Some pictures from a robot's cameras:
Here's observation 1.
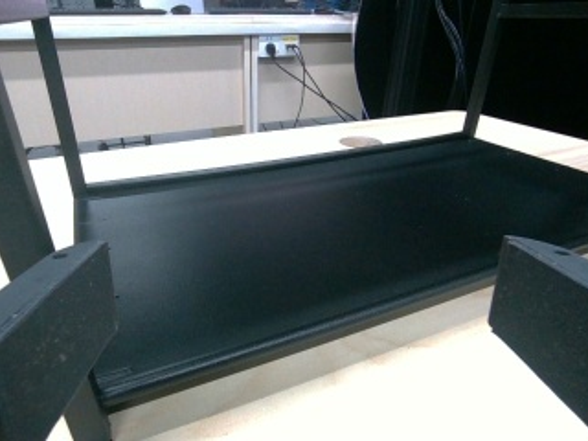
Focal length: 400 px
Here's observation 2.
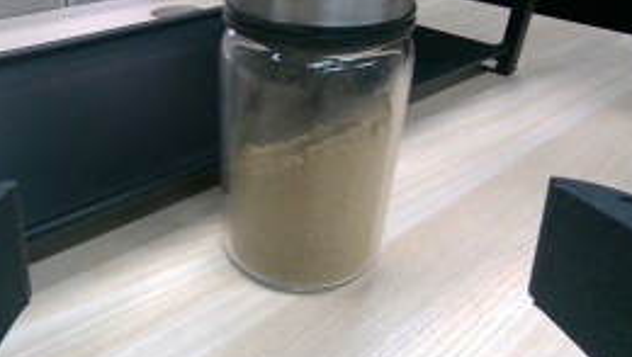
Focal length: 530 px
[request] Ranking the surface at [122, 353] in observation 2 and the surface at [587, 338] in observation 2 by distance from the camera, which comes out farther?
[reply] The surface at [122, 353] in observation 2
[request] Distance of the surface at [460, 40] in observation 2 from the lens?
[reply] 490 millimetres
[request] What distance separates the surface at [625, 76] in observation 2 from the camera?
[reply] 491 millimetres
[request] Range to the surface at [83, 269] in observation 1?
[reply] 79 millimetres
